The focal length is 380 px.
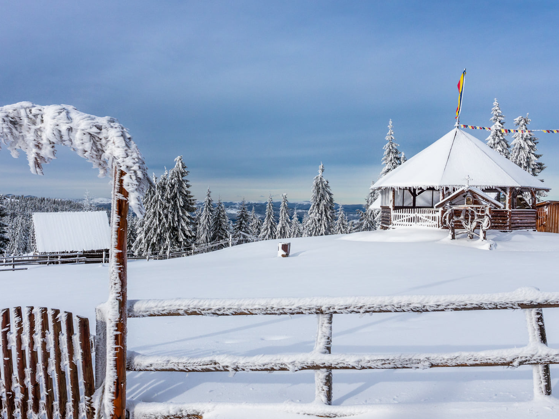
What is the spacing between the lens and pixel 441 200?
2077cm

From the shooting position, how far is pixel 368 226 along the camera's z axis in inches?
2027

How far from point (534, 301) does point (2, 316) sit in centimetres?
507

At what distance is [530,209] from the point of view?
22.9 m

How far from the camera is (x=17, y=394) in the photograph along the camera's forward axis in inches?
143

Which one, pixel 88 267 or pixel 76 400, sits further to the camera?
pixel 88 267

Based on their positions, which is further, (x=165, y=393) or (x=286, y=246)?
(x=286, y=246)

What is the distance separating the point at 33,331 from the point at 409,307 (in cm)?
358

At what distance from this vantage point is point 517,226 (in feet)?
74.1

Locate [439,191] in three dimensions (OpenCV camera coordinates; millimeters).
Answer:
(12387, -1416, 29402)

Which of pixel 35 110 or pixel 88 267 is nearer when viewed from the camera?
pixel 35 110

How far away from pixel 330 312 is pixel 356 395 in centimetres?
125

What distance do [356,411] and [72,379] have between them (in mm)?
2745

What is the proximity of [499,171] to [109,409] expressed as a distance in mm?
24367

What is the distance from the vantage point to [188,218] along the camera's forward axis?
132 ft

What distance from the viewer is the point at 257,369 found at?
3.60 metres

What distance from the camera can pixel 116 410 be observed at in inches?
142

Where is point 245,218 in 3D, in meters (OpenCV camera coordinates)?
(-5.10, 1.37, 57.07)

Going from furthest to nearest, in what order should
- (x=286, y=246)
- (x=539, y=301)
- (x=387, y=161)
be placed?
(x=387, y=161) → (x=286, y=246) → (x=539, y=301)

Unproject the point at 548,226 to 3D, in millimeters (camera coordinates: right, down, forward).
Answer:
(18354, 1130, 25975)

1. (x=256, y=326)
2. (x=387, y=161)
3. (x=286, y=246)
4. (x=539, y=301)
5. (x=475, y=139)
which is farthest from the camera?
(x=387, y=161)

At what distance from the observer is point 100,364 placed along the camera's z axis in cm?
364

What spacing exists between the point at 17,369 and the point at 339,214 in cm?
5249
